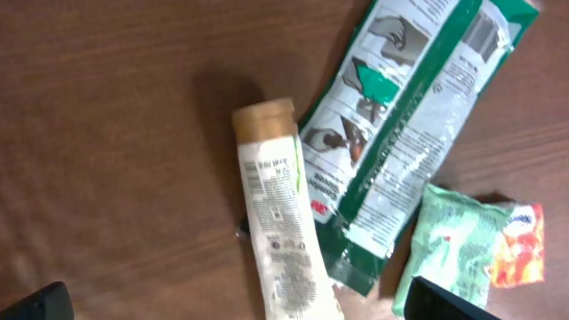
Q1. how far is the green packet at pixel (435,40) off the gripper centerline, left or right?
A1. 16.6 cm to the right to line up with the green packet at pixel (435,40).

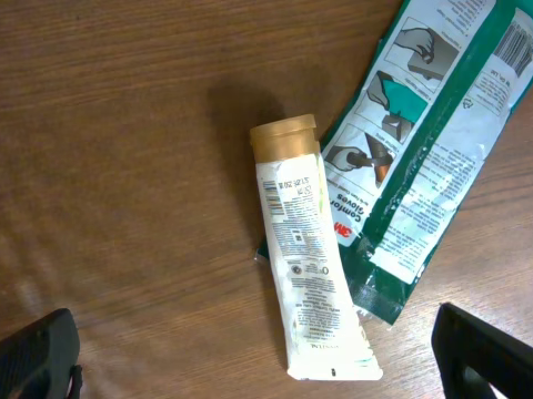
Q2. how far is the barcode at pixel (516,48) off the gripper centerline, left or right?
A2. 21.4 cm to the right to line up with the barcode at pixel (516,48).

